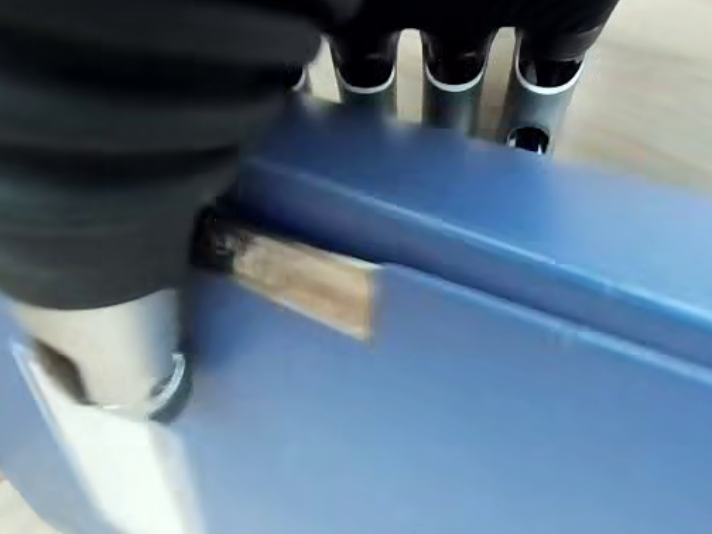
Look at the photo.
### Camera-to-point at (348,184) range? Measure in millimetres.
74

### Which is farther away in this picture, the point at (34,99) or the point at (534,345)?
point at (534,345)

### What's the as-the-crow-flies distance from the point at (348,184) to the point at (546,123)? Measure in millimetres.
70

### closer to camera: the point at (204,298) or the point at (546,123)?
point at (204,298)

